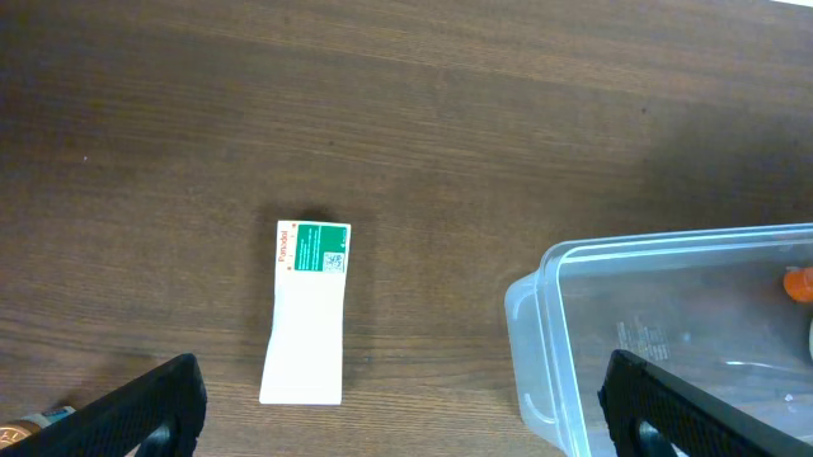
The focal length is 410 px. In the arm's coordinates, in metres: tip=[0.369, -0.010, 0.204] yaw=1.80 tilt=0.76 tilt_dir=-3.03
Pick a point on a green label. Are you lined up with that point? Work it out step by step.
Green label: pixel (320, 239)
Spot straight below the gripper: (370, 362)
Offset right in the image ≈ -0.038 m
Offset up in the image ≈ 0.082 m
Image right, in the arm's axes = (cos(yaw), sin(yaw)) = (cos(1.80), sin(1.80)) = (-0.227, 0.974)
Image up, in the arm's axes = (-sin(yaw), cos(yaw)) = (-0.974, -0.227)
Move = offset right × image right + offset up × image up = -0.038 × (-0.227, 0.974) + 0.082 × (-0.974, -0.227) = (-0.071, -0.056) m
New position = tip + move = (0.369, -0.010) + (-0.071, -0.056) = (0.298, -0.066) m
Distance to move = √((-0.071)² + (-0.056)²) = 0.090 m
Lined up (within 0.02 m)? 0.090 ≥ 0.02, so no
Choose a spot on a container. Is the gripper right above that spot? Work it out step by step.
Container: pixel (676, 297)
Spot straight below the gripper: (370, 362)
Offset right in the image ≈ 0.254 m
Offset up in the image ≈ 0.053 m
Image right, in the arm's axes = (cos(yaw), sin(yaw)) = (cos(1.80), sin(1.80)) = (-0.227, 0.974)
Image up, in the arm's axes = (-sin(yaw), cos(yaw)) = (-0.974, -0.227)
Move = offset right × image right + offset up × image up = 0.254 × (-0.227, 0.974) + 0.053 × (-0.974, -0.227) = (-0.109, 0.235) m
New position = tip + move = (0.369, -0.010) + (-0.109, 0.235) = (0.260, 0.225) m
Distance to move = √((-0.109)² + 0.235²) = 0.259 m
Lined up (within 0.02 m)? 0.259 ≥ 0.02, so no
